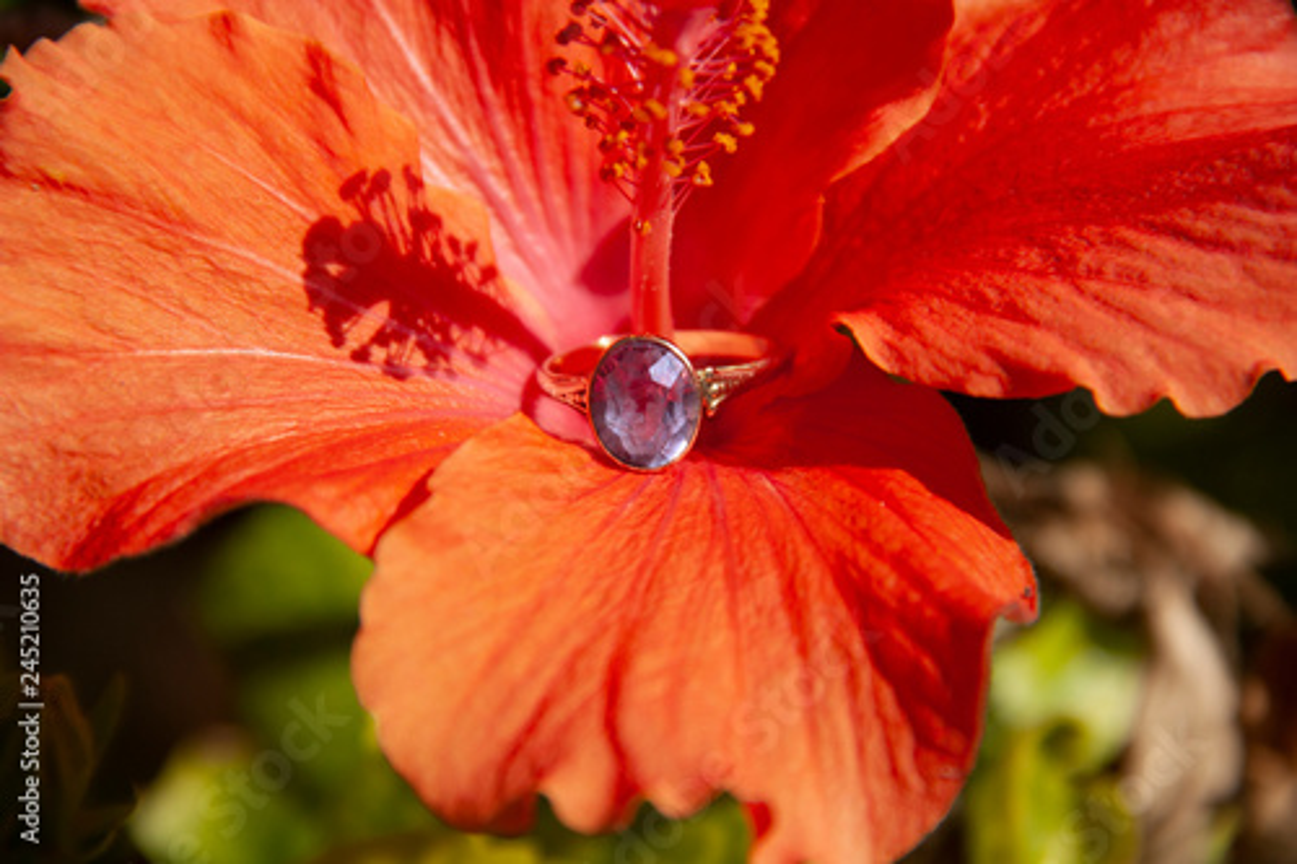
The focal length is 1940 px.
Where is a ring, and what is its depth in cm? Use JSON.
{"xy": [654, 387], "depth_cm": 16.2}
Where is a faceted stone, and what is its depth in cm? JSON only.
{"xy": [644, 403], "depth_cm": 16.2}
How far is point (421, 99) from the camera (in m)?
0.179
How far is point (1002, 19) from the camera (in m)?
0.169
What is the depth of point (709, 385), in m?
0.167
